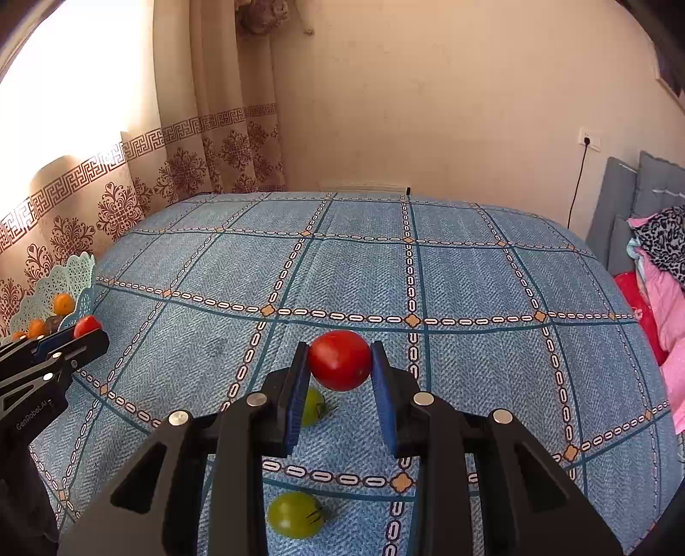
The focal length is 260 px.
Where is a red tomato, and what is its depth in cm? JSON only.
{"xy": [338, 356], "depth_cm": 10.8}
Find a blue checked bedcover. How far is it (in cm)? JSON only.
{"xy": [493, 303], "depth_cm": 21.8}
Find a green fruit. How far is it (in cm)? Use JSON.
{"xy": [315, 404], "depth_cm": 14.6}
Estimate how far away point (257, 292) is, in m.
0.250
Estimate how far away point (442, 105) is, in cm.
86.0
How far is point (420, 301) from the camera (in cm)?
23.0
